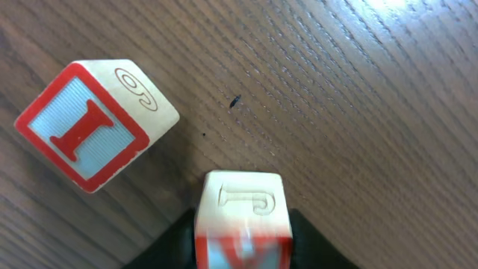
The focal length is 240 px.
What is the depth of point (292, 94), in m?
0.092
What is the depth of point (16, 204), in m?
0.114
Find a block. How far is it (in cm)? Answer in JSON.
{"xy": [100, 115], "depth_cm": 6.7}
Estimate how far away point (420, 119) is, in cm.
9.3
